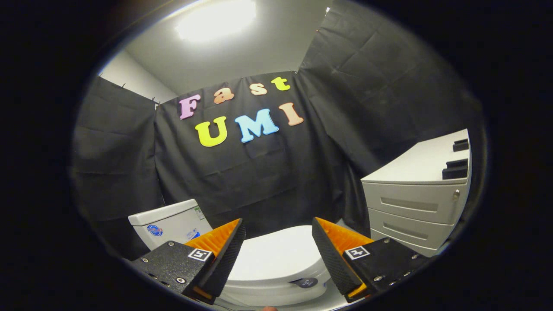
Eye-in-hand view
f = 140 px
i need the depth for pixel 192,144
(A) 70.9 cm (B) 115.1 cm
(B)
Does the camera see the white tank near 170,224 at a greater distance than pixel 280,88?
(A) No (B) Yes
(A)
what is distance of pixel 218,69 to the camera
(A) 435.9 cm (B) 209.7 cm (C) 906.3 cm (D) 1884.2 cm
(B)
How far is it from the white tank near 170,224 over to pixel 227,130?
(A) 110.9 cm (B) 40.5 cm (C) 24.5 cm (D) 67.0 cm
(A)
